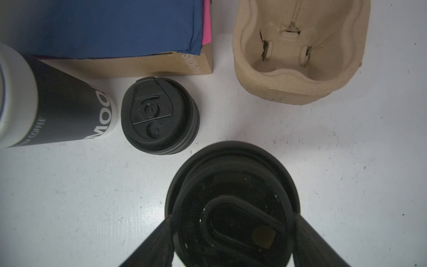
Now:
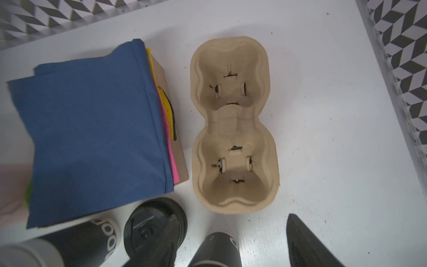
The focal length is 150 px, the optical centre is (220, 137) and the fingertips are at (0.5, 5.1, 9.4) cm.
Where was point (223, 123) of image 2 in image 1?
out of view
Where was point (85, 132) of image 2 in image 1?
out of view
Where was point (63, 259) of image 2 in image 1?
[38, 93]
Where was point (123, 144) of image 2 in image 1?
out of view
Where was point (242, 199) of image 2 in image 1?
[300, 74]
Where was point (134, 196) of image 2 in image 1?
[147, 47]
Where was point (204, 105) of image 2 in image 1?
out of view
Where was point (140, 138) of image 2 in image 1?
out of view
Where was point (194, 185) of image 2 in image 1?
[235, 44]
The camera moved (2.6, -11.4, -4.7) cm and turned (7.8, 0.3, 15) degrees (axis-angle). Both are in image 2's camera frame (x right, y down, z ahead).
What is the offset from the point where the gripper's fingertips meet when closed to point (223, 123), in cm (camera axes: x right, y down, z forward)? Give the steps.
In image 1: out of view, so can't triangulate
Estimated depth ≈ 19.9 cm
Right of the camera = (x - centre x) · depth / focal length = (223 - 220) · 19.9 / 150 = 0.4 cm
Down from the camera = (y - centre y) · depth / focal length = (123 - 137) · 19.9 / 150 = -1.9 cm
From the fingertips = (right, down, depth) - fingertips = (0.4, -1.9, 19.9) - (0.5, 5.1, 9.4) = (-0.1, -7.0, 10.5) cm
If I closed now, would that point be between the fingertips? no
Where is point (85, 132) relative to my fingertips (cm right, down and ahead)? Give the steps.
In image 1: out of view, so can't triangulate
Estimated depth ≈ 21.8 cm
Right of the camera ≈ -19.9 cm
Down from the camera ≈ -0.8 cm
From the fingertips = (right, down, depth) - fingertips = (-19.9, -0.8, 21.8) - (0.5, 5.1, 9.4) = (-20.4, -5.9, 12.4) cm
If I closed now, would that point be between the fingertips? no
